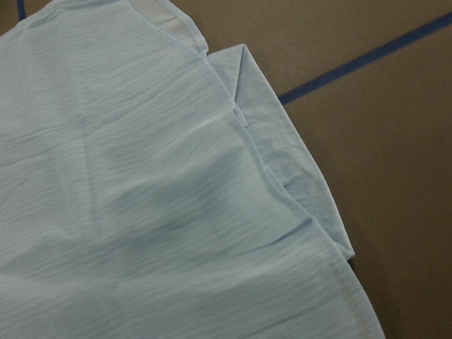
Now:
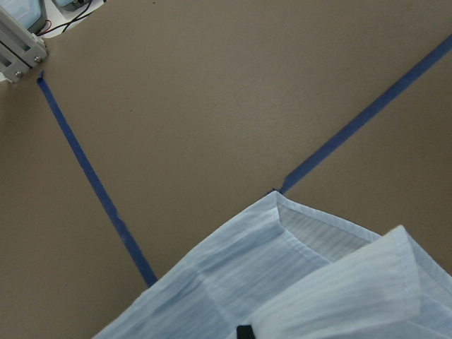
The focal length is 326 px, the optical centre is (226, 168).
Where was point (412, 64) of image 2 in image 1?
[345, 57]
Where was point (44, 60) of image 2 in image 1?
out of view
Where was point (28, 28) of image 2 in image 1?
out of view
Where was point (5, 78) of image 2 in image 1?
out of view
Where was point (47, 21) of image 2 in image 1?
out of view
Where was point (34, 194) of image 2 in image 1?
out of view
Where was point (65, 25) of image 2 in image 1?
out of view
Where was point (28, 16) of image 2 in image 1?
out of view
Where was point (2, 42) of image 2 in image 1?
out of view
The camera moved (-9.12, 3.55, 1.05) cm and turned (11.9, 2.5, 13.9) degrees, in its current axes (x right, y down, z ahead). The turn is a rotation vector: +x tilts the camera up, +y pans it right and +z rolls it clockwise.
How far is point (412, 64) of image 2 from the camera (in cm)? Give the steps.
Match in image 1: (345, 57)
Lens distortion: small
With the camera's turn undone = (345, 57) rotated by (-11.9, -2.5, -13.9) degrees = (303, 107)
Disparity in x = 303 - 412 = -109 px
Pixels from centre = 303 - 226 = 77 px
Depth = (focal length * move right - pixels from centre * move ahead) / disparity = (326 * (-9.12) - 77 * 1.05) / (-109) = (-2973.12 - 80.85) / (-109) = -3053.97 / (-109) = 28.0 cm
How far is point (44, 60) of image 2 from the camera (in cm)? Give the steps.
Match in image 1: out of view, so can't triangulate
Estimated depth ~ 45.5 cm
